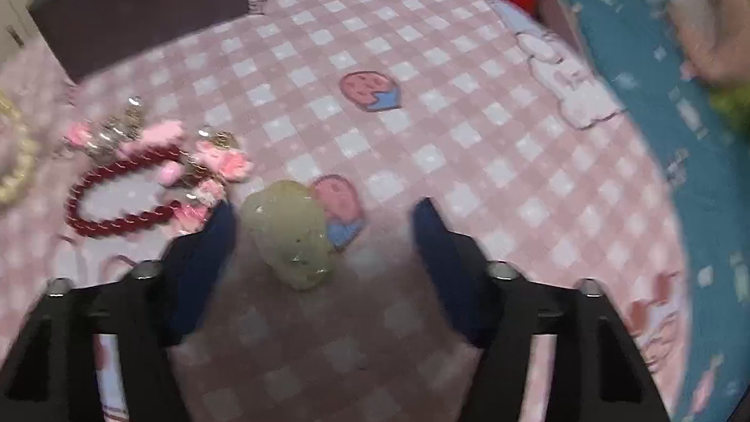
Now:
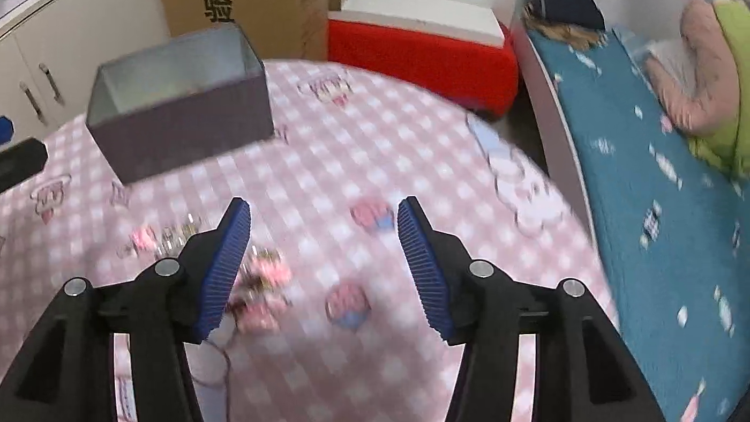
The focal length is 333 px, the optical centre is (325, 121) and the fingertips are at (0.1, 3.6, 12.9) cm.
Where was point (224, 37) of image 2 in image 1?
out of view
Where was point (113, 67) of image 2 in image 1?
out of view
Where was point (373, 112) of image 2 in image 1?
out of view
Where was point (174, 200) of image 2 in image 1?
[123, 88]
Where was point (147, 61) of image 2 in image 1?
out of view
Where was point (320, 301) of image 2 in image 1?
[291, 203]
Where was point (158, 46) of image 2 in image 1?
out of view
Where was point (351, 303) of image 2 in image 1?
[337, 208]
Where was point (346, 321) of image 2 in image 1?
[328, 236]
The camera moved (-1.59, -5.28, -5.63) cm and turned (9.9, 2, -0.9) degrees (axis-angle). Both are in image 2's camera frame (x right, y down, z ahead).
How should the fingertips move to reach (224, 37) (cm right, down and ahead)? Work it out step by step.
In image 1: out of view, so can't triangulate
Estimated depth ≈ 29.9 cm
Right of the camera ≈ -9.7 cm
Down from the camera ≈ -7.9 cm
Offset = (right, down, depth) − fingertips = (-9.7, -7.9, 29.9) − (0.1, 3.6, 12.9) = (-9.8, -11.5, 17.0) cm
If I closed now, would that point be between the fingertips? no
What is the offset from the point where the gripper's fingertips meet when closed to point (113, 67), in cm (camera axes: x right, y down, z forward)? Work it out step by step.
In image 1: out of view, so can't triangulate
Estimated depth ≈ 26.2 cm
Right of the camera ≈ -19.8 cm
Down from the camera ≈ -5.0 cm
Offset = (right, down, depth) − fingertips = (-19.8, -5.0, 26.2) − (0.1, 3.6, 12.9) = (-19.9, -8.6, 13.3) cm
If I closed now, would that point be between the fingertips? no
